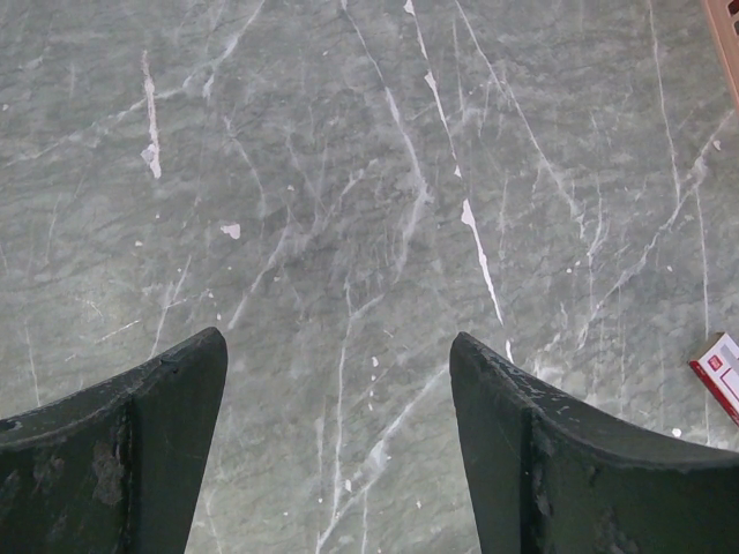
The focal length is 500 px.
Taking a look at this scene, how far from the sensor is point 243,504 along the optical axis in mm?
308

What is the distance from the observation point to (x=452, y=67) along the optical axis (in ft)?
1.39

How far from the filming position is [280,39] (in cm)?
39.7

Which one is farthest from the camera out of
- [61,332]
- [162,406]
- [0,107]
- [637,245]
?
[637,245]

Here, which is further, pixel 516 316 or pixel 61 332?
pixel 516 316

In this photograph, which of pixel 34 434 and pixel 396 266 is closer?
pixel 34 434

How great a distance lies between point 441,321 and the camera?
365mm

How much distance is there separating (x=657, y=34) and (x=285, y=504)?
52.9 centimetres

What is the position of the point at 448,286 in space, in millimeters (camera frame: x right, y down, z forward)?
(58, 7, 373)

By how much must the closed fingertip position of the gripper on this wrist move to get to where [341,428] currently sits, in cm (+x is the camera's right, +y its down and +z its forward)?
(-0.9, 8.3, 18.3)

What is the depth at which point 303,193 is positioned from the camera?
36.8cm

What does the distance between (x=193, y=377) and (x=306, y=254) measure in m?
0.24

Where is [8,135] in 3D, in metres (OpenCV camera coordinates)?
(-0.250, -0.098, 0.335)

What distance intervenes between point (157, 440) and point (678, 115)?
0.52 metres

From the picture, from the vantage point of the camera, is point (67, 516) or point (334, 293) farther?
point (334, 293)

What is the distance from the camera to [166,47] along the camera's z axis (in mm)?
376

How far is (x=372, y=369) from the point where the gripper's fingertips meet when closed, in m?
0.20

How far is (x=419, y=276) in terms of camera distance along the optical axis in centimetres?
37.0

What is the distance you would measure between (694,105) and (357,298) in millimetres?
374

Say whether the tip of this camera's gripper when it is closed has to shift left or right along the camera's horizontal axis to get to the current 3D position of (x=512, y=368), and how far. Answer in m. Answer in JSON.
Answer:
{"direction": "right", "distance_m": 0.042}

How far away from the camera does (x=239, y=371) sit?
1.074 ft

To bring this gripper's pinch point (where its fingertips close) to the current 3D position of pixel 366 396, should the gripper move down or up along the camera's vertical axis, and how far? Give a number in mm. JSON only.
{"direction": "down", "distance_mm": 63}

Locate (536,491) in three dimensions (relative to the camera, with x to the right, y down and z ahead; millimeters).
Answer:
(27, 35, 82)

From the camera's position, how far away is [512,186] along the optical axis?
406 mm

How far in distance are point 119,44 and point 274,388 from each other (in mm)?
282

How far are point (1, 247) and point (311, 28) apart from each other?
11.05 inches

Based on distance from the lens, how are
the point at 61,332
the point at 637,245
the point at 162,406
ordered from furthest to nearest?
1. the point at 637,245
2. the point at 61,332
3. the point at 162,406
